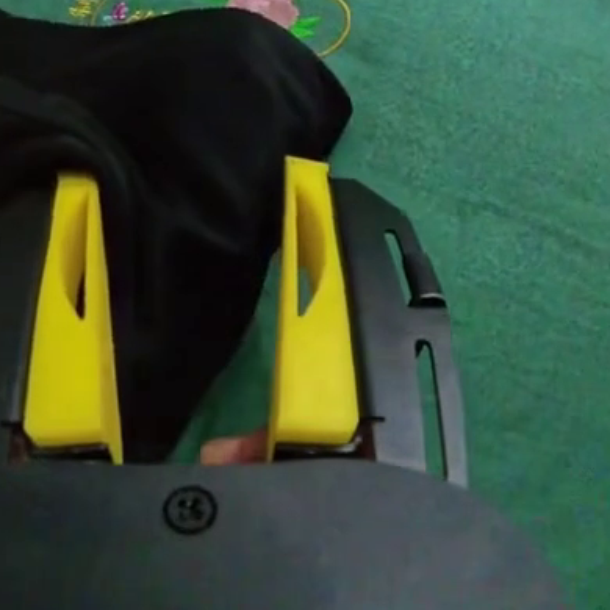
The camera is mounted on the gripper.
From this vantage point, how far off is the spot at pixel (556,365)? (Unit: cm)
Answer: Around 26 centimeters.
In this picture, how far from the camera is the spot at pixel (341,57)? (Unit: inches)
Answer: Around 12 inches.
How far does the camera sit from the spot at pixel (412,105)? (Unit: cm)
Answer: Roughly 29 centimeters.
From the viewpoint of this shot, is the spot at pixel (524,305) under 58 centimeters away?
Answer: yes
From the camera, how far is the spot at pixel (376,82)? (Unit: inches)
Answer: Looks like 12 inches.
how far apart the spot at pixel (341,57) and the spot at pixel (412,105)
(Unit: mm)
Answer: 69 millimeters
